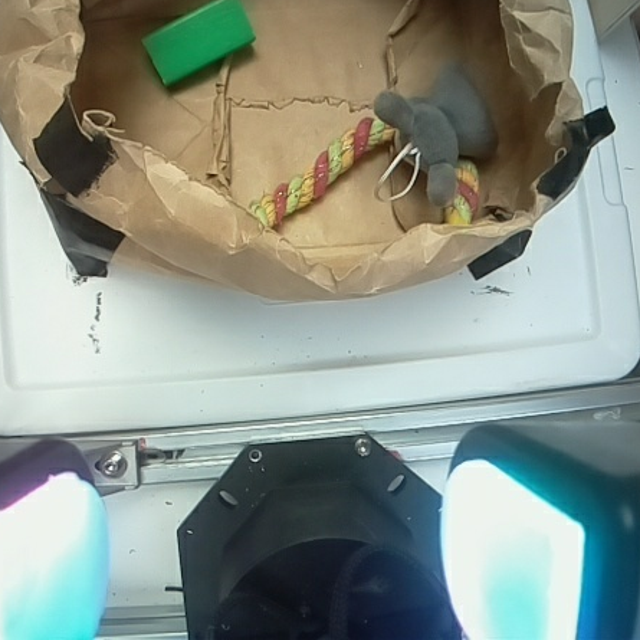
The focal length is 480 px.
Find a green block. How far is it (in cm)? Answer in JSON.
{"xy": [194, 42], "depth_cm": 26.5}
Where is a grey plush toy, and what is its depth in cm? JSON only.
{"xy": [446, 125], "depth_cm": 23.6}
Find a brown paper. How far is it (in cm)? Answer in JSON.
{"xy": [351, 22], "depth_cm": 28.4}
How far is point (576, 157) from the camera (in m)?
0.15
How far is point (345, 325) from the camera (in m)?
0.28
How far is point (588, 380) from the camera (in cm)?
26.9
